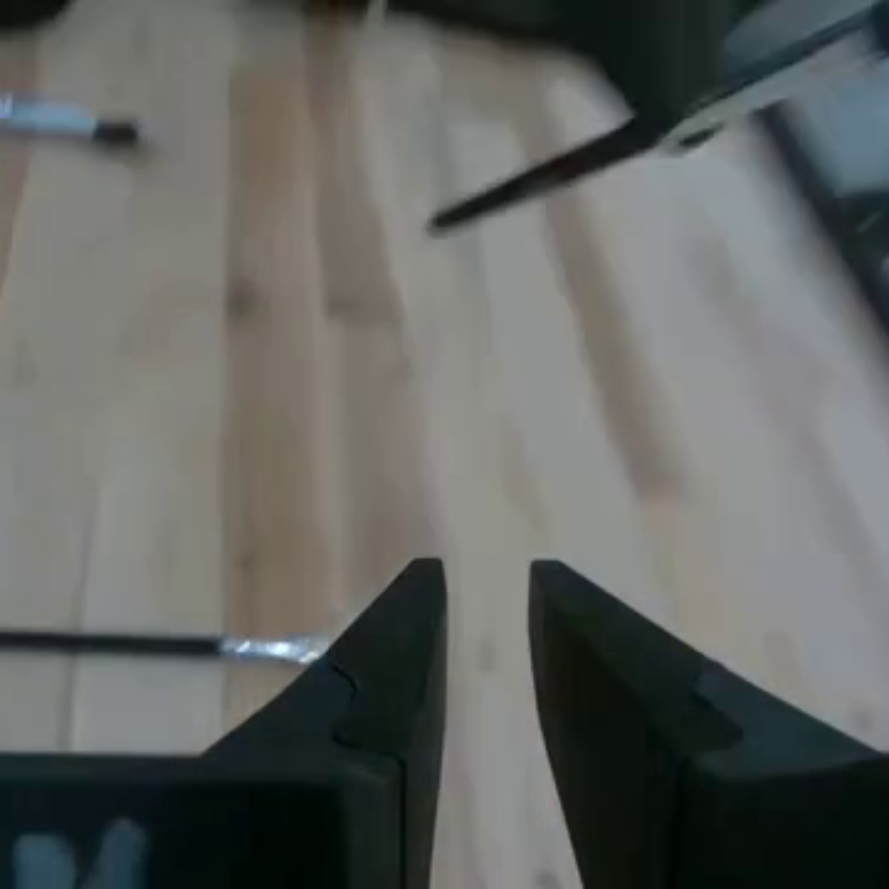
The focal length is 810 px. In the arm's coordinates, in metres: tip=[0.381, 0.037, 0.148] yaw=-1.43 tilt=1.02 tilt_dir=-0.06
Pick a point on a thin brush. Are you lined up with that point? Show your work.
Thin brush: at (62, 645)
Spot straight below the gripper: (266, 821)
Error right in the picture: about -0.067 m
Error up in the picture: about 0.045 m
Picture right, in the arm's axes = (cos(yaw), sin(yaw)) = (cos(-1.43), sin(-1.43)) = (0.140, -0.990)
Picture up, in the arm's axes = (-sin(yaw), cos(yaw)) = (0.990, 0.140)
Move = error right * picture right + error up * picture up = -0.067 * (0.140, -0.990) + 0.045 * (0.990, 0.140) = (0.035, 0.073) m
Goal = tip + move = (0.381, 0.037) + (0.035, 0.073) = (0.416, 0.110) m
Length of the move = sqrt(0.035^2 + 0.073^2) = 0.081 m
Lined up (within 0.02 m)? 0.081 >= 0.02, so no
